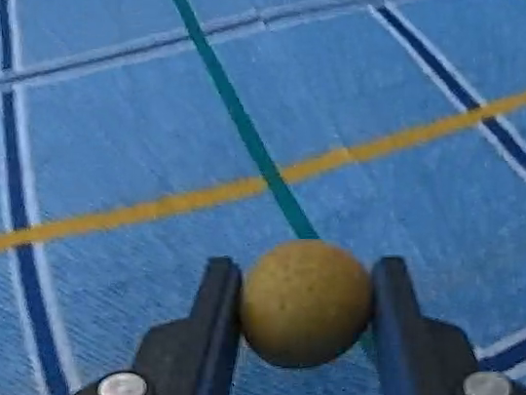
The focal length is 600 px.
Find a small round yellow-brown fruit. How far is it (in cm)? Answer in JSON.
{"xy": [308, 293], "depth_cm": 10.6}
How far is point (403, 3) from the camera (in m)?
0.251
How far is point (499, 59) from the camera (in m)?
0.224
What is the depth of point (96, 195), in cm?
17.2
